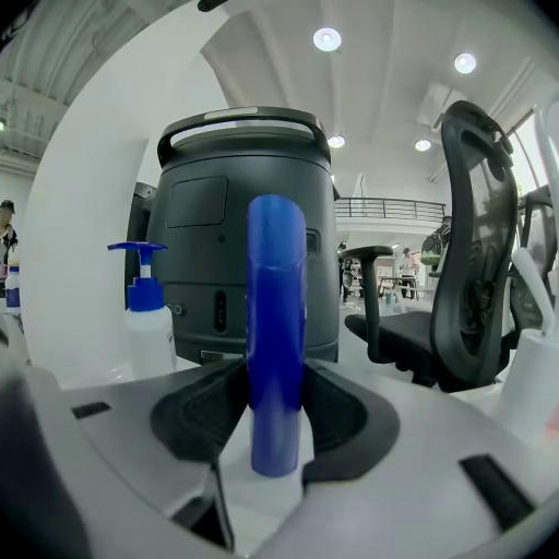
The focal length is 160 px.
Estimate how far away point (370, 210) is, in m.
5.064
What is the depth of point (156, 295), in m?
0.117
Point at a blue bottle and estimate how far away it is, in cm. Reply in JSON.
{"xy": [276, 326], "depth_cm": 7.1}
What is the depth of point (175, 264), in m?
0.351
